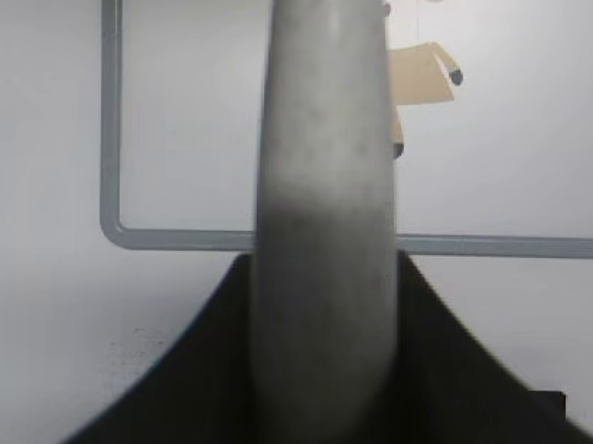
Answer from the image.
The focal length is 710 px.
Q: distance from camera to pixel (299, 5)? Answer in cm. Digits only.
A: 8
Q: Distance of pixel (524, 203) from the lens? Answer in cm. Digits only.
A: 29
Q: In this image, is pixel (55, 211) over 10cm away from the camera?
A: Yes.
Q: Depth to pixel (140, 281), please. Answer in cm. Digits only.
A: 30
